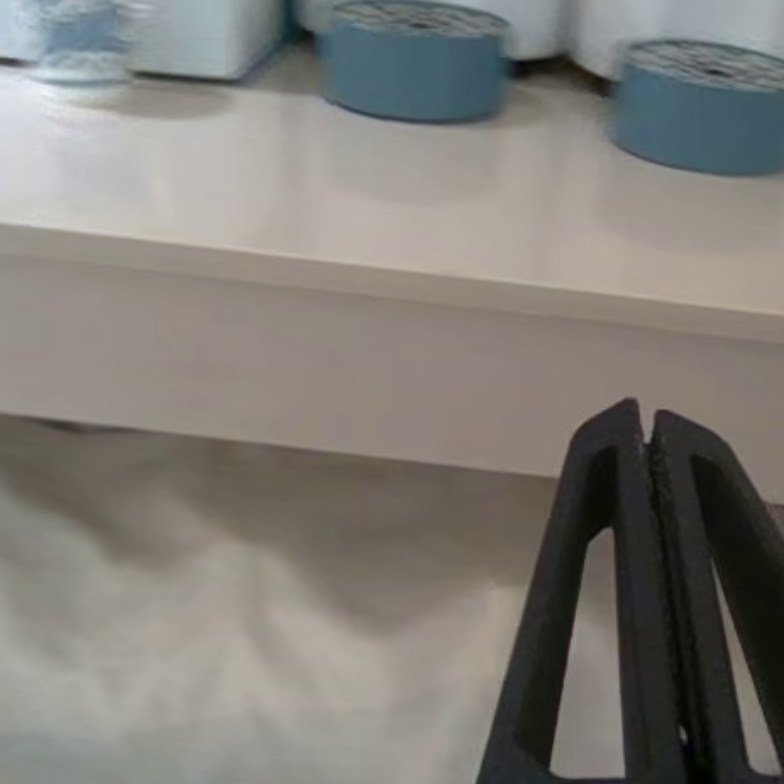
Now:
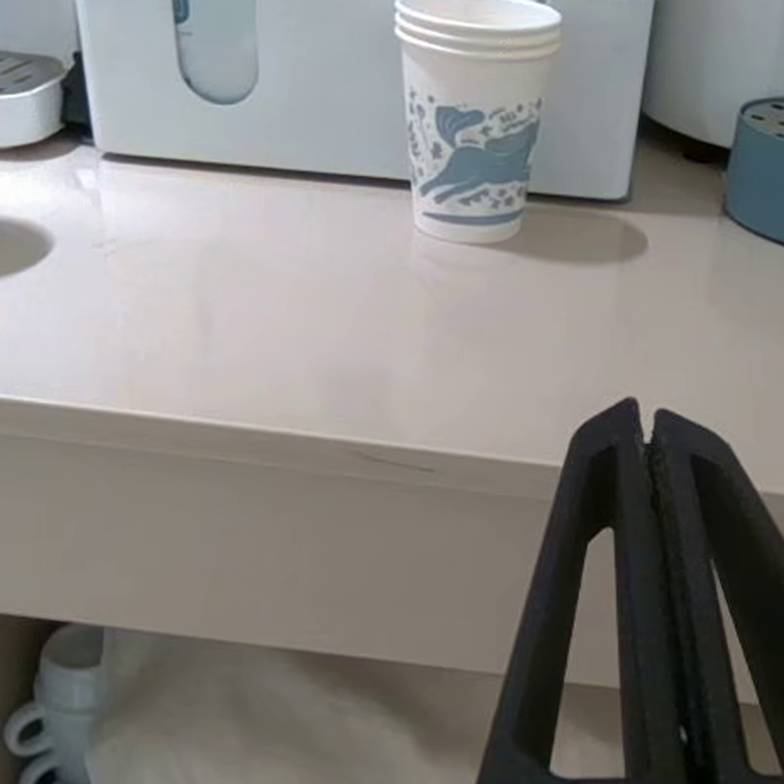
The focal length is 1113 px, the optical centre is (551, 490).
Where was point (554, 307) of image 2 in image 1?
[110, 141]
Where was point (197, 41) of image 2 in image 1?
out of view
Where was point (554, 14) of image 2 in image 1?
out of view
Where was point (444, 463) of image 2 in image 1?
out of view
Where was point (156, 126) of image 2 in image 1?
out of view
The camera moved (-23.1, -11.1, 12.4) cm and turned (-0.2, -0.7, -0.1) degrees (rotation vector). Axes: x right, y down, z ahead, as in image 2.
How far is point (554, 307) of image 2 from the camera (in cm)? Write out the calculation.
In image 1: (110, 141)
Lens distortion: small
Without the rotation = (110, 141) rotated by (0.2, 0.7, 0.1) degrees = (126, 138)
Shift in x = 126 − 554 = -428 px
Pixels from centre = 126 − 551 = -425 px
Depth = (focal length × move right − pixels from centre × move ahead) ÷ shift = (1113 × (-23.1) − (-425) × 12.4) ÷ (-428) = (-25710.3 − (-5270)) ÷ (-428) = -20440.3 ÷ (-428) = 47.8 cm
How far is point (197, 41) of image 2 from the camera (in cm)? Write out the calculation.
In image 1: out of view, so can't triangulate
Estimated depth ≈ 53.4 cm
